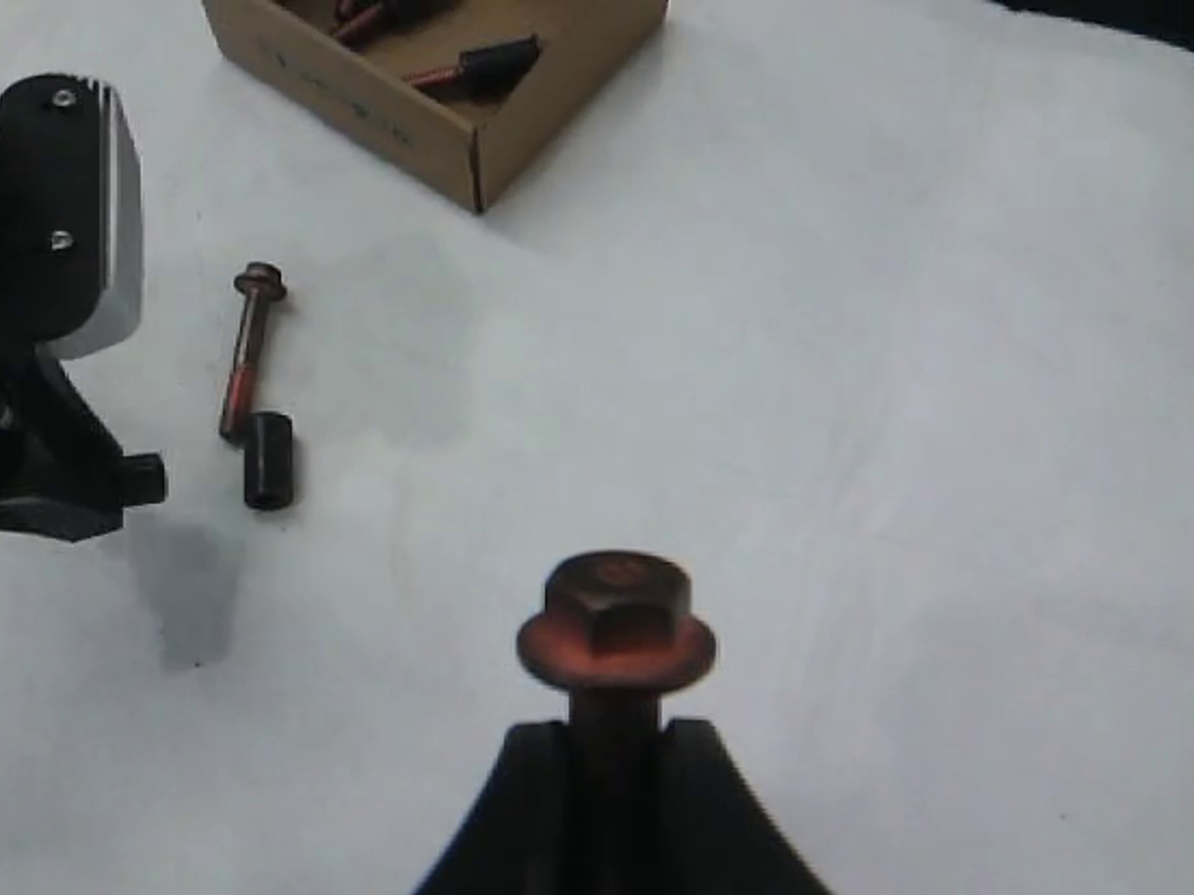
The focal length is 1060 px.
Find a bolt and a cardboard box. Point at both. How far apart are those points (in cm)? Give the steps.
Bolt: pixel (258, 282), depth ≈ 43.3 cm
Cardboard box: pixel (466, 145), depth ≈ 43.5 cm
Gap in the image plane ≈ 10.1 cm
Depth gap = 43.5 - 43.3 = 0.2 cm
Distance = √(gap in the image plane² + depth gap²) = √(10.1² + 0.2²) = 10.1 cm
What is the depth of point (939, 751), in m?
0.389
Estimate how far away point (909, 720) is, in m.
0.393
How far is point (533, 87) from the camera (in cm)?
44.8
